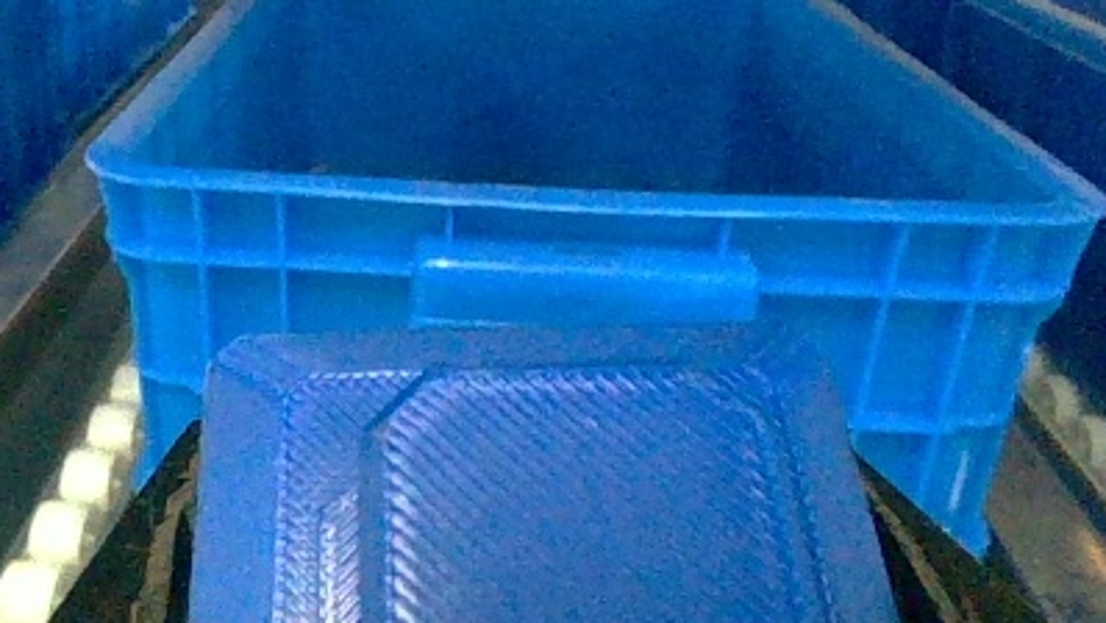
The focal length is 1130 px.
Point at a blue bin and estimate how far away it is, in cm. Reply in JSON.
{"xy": [471, 538], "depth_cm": 6.6}
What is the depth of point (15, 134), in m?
0.716
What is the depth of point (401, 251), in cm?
35.0
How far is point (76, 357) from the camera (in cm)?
57.0
